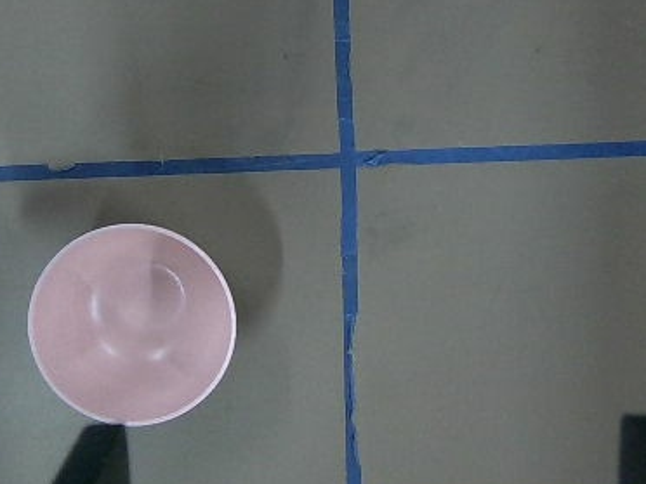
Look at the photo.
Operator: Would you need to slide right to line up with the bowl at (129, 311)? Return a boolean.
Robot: False
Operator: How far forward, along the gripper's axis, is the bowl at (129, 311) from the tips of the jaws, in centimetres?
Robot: About 35 cm.
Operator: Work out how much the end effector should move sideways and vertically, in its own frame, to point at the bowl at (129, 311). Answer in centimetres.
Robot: Left: 13 cm and down: 8 cm.
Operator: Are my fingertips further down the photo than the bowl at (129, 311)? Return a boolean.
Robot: True.
